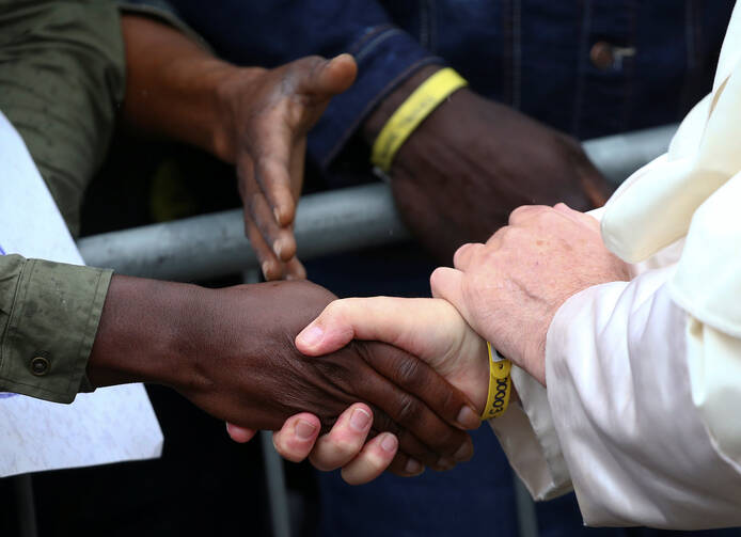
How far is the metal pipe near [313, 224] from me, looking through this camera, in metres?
0.777
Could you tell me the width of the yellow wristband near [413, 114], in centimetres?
1.6
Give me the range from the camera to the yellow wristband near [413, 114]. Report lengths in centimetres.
83.1
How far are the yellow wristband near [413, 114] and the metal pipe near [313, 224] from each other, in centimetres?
10.5
